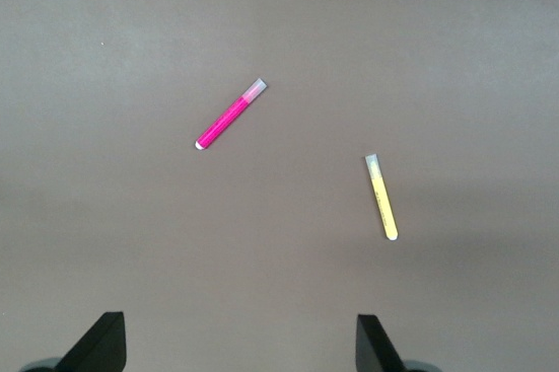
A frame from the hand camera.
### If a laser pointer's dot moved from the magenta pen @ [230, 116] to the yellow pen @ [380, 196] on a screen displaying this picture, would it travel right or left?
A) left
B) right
B) right

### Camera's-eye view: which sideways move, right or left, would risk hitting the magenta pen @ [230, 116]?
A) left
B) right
A) left

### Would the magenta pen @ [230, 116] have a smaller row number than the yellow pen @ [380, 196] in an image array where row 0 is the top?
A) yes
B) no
A) yes

